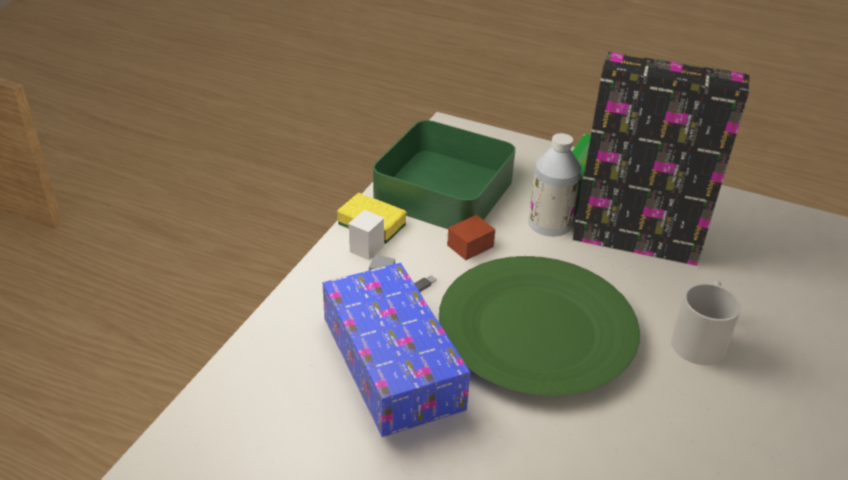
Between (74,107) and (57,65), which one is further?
(57,65)

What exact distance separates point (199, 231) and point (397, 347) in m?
1.606

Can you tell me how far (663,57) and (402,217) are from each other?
2510 mm

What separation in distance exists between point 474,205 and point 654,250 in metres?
0.277

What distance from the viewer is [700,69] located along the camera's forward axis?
1139 millimetres

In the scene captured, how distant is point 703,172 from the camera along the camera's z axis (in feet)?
3.866

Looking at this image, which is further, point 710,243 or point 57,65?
point 57,65

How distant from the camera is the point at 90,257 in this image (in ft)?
7.848

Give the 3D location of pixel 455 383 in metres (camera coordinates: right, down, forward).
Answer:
(0.037, 0.168, 1.001)

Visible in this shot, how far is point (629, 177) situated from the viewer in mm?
1218

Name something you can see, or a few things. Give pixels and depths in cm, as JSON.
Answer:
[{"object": "box", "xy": [658, 155], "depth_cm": 118.4}, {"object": "block", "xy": [366, 235], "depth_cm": 123.4}]

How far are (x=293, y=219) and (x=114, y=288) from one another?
547 mm

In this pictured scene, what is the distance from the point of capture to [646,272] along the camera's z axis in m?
1.258

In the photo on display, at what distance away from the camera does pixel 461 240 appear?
1255 millimetres

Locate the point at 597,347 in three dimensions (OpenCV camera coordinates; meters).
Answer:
(0.228, 0.141, 1.125)

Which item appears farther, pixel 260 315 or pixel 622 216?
pixel 622 216

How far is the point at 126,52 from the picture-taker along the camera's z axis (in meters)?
3.381

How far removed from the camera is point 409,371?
3.272 feet
